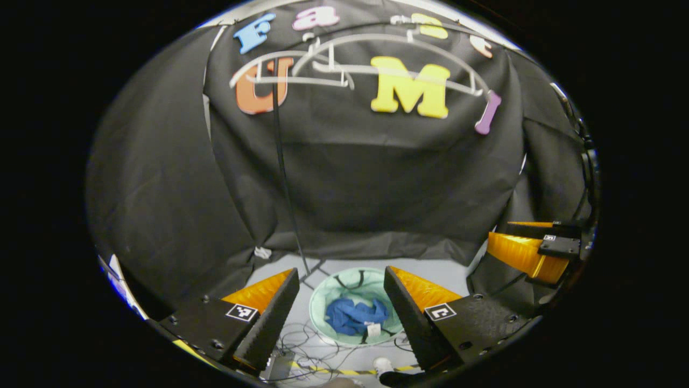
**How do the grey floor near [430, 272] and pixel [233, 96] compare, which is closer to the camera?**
pixel [233, 96]

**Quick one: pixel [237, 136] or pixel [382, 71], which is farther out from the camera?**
pixel [237, 136]

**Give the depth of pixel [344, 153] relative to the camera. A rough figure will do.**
approx. 63 cm

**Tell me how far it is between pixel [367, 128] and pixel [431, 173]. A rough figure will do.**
approx. 33 cm

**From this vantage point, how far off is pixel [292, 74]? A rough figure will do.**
approx. 48 cm

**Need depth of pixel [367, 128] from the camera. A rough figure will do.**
approx. 58 cm

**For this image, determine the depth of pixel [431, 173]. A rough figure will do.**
approx. 63 cm

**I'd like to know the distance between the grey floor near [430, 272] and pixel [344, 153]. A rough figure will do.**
approx. 77 cm

